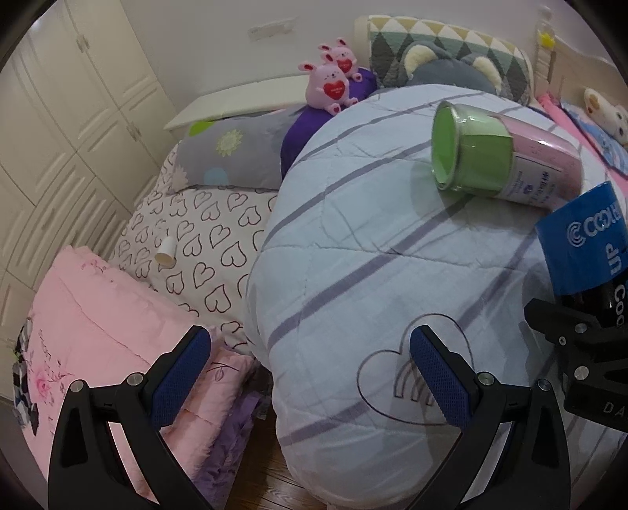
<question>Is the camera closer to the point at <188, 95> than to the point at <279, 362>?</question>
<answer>no</answer>
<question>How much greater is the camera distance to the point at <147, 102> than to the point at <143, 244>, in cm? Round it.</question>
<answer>29cm</answer>
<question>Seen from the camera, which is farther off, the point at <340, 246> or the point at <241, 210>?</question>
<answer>the point at <241, 210></answer>
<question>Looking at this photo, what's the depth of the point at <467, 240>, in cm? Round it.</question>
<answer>13cm</answer>
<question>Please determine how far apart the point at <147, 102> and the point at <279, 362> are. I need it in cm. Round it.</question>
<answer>184cm</answer>
